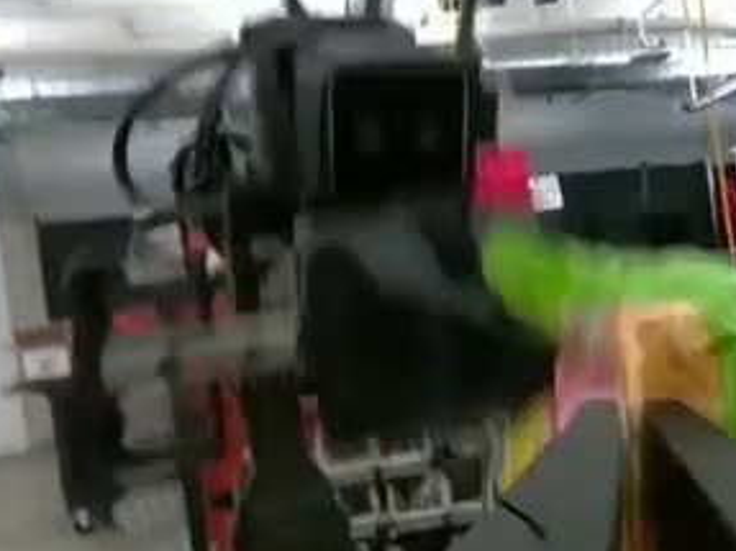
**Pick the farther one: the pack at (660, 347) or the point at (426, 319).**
the point at (426, 319)

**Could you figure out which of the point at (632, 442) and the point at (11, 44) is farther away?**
the point at (11, 44)

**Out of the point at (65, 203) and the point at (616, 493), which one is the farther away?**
the point at (65, 203)

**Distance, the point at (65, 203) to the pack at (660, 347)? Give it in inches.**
207.6 inches

